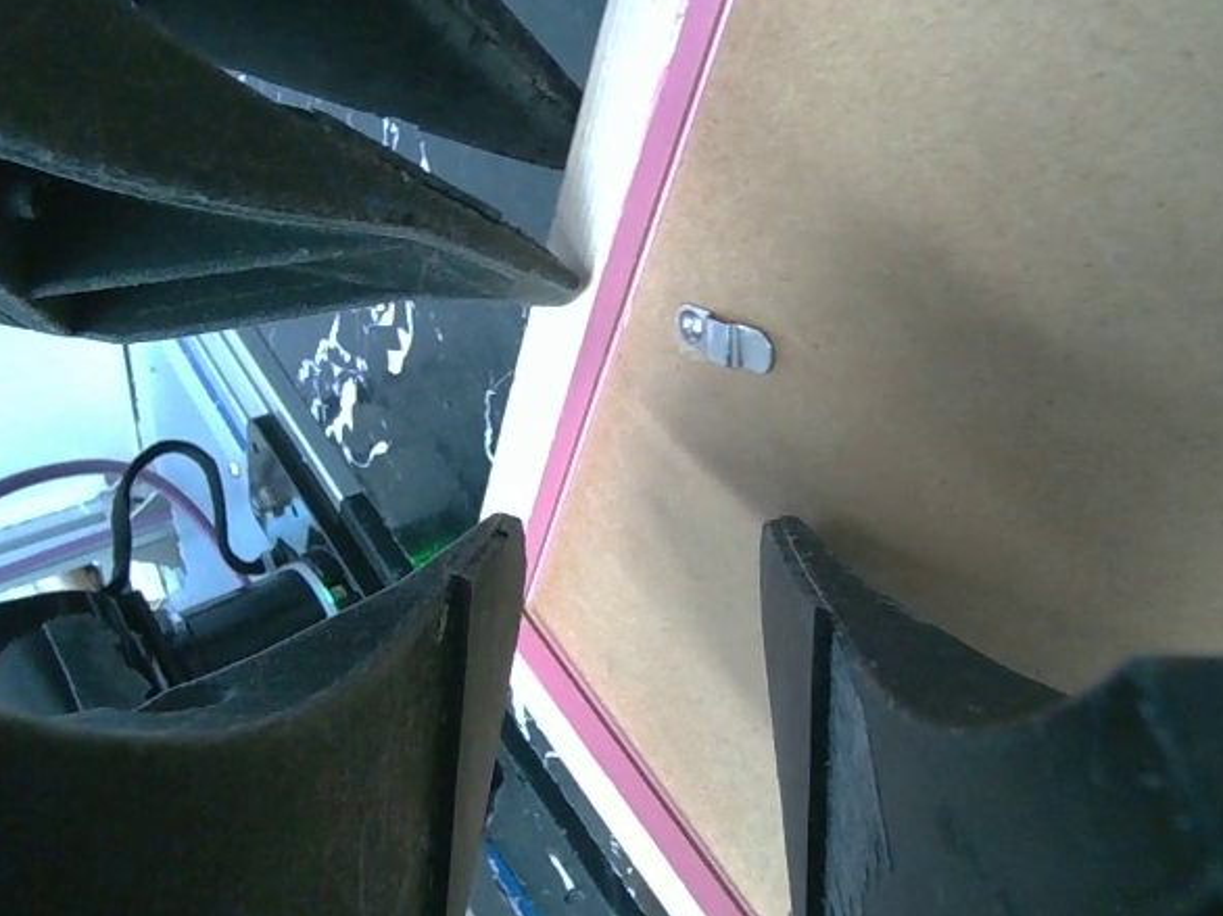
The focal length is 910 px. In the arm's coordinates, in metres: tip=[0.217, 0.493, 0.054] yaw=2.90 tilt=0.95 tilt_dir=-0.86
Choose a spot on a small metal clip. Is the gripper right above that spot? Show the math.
Small metal clip: at (735, 345)
Where the gripper would land: (730, 494)
Offset right in the picture ≈ 0.002 m
Offset up in the picture ≈ 0.028 m
Picture right, in the arm's axes = (cos(yaw), sin(yaw)) = (cos(2.90), sin(2.90)) = (-0.971, 0.239)
Picture up, in the arm's axes = (-sin(yaw), cos(yaw)) = (-0.239, -0.971)
Move = offset right × picture right + offset up × picture up = 0.002 × (-0.971, 0.239) + 0.028 × (-0.239, -0.971) = (-0.009, -0.027) m
Target = tip + move = (0.217, 0.493) + (-0.009, -0.027) = (0.208, 0.466) m
Length of the move = √((-0.009)² + (-0.027)²) = 0.028 m
Lined up (within 0.02 m)? 0.028 ≥ 0.02, so no
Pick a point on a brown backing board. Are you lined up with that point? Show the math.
Brown backing board: at (1121, 188)
Where the gripper would land: (730, 494)
Offset right in the picture ≈ 0.060 m
Offset up in the picture ≈ 0.059 m
Picture right, in the arm's axes = (cos(yaw), sin(yaw)) = (cos(2.90), sin(2.90)) = (-0.971, 0.239)
Picture up, in the arm's axes = (-sin(yaw), cos(yaw)) = (-0.239, -0.971)
Move = offset right × picture right + offset up × picture up = 0.060 × (-0.971, 0.239) + 0.059 × (-0.239, -0.971) = (-0.072, -0.043) m
Target = tip + move = (0.217, 0.493) + (-0.072, -0.043) = (0.145, 0.450) m
Length of the move = √((-0.072)² + (-0.043)²) = 0.084 m
Lined up (within 0.02 m)? 0.084 ≥ 0.02, so no
